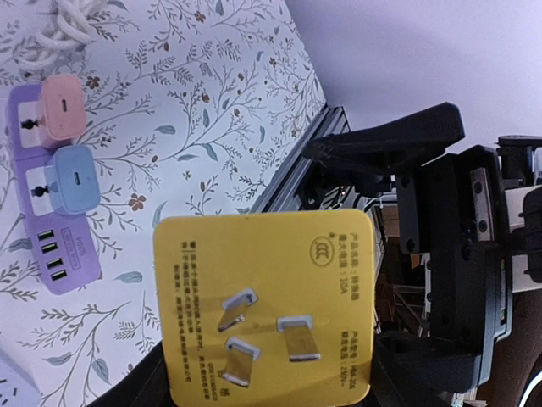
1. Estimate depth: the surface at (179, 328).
7.0 cm
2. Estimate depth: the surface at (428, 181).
15.4 cm
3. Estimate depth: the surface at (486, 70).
42.8 cm
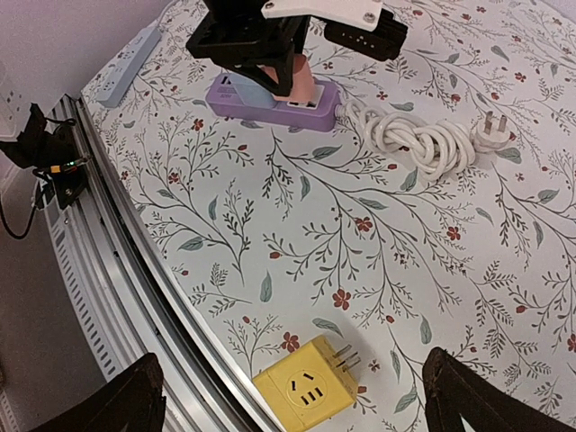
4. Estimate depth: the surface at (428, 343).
23.9 cm
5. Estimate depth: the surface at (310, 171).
31.7 cm
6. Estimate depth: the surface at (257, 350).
27.6 cm
